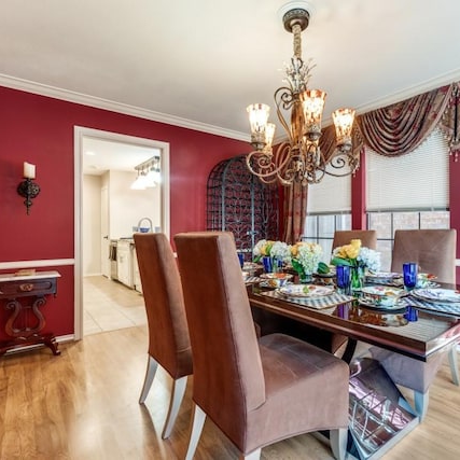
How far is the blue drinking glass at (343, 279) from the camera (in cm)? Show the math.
Endpoints: (343, 265), (343, 293)
Real size ≈ 15.9 cm
Size in pixels = 293 - 265 = 28 px
Focal length ≈ 310 px
Depth = focal length · real size / size in pixels = 310 · 15.9 / 28 = 176.0 cm
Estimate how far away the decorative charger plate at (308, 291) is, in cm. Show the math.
Endpoints: (276, 290), (334, 290)
Real size ≈ 30.0 cm
Size in pixels = 334 - 276 = 58 px
Depth = focal length · real size / size in pixels = 310 · 30.0 / 58 = 160.3 cm
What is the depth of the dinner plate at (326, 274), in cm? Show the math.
Endpoints: (316, 276), (335, 273)
Real size ≈ 13.4 cm
Size in pixels = √((335 - 316)² + (276 - 273)²) = 19 px
Depth = focal length · real size / size in pixels = 310 · 13.4 / 19 = 218.6 cm
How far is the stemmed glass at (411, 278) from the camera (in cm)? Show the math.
Endpoints: (409, 262), (410, 290)
Real size ≈ 14.5 cm
Size in pixels = √((410 - 409)² + (290 - 262)²) = 28 px
Depth = focal length · real size / size in pixels = 310 · 14.5 / 28 = 160.5 cm
